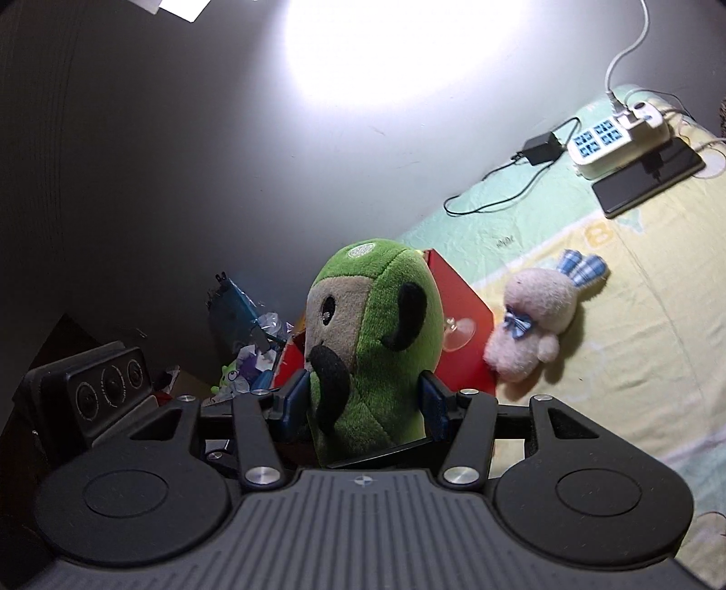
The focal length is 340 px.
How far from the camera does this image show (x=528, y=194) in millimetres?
502

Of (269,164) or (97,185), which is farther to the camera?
(97,185)

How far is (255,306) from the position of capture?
42.55 inches

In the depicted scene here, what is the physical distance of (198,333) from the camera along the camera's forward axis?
4.658 feet

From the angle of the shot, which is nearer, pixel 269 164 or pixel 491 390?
pixel 491 390

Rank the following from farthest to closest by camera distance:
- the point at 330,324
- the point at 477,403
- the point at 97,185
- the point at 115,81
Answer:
the point at 97,185, the point at 115,81, the point at 330,324, the point at 477,403

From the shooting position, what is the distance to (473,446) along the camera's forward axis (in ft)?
0.218

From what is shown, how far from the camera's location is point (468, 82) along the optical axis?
20.86 inches

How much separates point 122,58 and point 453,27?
0.859 m

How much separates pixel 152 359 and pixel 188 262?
3.894 feet

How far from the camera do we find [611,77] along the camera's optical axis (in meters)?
0.417

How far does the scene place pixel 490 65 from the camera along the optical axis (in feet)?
1.618

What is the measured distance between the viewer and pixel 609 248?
1.021ft

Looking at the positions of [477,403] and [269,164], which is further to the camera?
[269,164]

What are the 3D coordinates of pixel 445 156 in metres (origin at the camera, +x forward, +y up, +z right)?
(0.654, 0.289, 0.166)

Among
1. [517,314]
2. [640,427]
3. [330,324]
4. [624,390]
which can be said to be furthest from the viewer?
[517,314]

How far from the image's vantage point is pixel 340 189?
2.527 ft

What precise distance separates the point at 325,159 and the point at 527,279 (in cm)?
56.9

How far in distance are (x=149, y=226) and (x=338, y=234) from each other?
720mm

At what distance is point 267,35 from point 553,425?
77.3 centimetres

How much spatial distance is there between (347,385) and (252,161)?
784 mm

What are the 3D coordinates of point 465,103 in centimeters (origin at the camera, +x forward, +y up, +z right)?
(56.3, 37.2, 19.3)

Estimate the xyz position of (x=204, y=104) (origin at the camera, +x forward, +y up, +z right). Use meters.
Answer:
(0.666, 0.467, -0.396)
